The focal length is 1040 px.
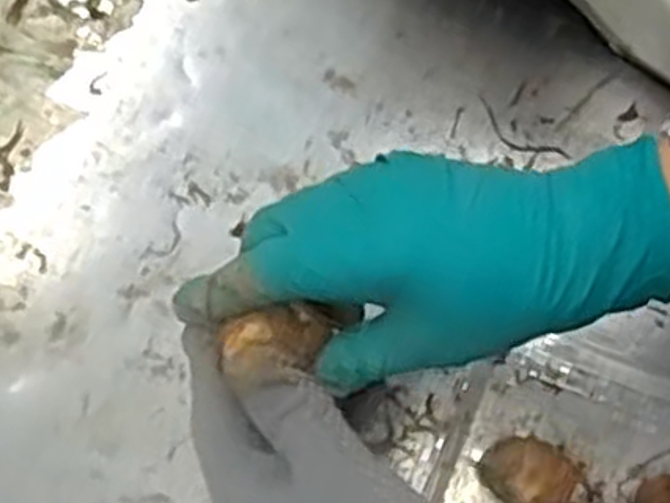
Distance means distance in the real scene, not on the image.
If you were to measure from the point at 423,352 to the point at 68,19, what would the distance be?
1.161 feet

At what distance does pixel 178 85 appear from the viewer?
591 mm

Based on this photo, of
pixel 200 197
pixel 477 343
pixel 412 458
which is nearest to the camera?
pixel 477 343

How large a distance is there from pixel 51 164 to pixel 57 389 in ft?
0.407

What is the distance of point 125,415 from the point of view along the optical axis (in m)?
0.540

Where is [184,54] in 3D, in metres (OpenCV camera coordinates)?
(-0.081, -0.107, 0.597)

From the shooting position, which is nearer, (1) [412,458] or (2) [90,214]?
(1) [412,458]

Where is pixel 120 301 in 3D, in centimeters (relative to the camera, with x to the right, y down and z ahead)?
(-11.1, 2.7, 56.1)

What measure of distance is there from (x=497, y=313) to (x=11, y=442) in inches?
11.90

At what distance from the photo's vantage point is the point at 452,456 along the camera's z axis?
516mm

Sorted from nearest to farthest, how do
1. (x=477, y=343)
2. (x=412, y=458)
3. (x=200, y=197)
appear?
(x=477, y=343), (x=412, y=458), (x=200, y=197)

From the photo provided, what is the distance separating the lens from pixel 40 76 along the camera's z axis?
60.7 cm

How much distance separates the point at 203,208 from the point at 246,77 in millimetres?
76

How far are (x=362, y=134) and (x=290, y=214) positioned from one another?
21.2cm

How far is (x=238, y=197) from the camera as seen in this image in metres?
0.571

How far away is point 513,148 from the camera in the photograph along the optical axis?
561 millimetres

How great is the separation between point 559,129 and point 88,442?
295mm

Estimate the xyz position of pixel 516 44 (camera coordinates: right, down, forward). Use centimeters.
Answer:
(10.1, -11.4, 58.1)

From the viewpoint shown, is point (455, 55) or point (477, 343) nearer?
point (477, 343)

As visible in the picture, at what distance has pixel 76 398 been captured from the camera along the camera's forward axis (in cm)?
54.6

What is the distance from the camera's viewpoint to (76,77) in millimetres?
601

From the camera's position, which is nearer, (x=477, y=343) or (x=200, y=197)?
(x=477, y=343)

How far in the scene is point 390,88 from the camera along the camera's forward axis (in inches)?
22.93
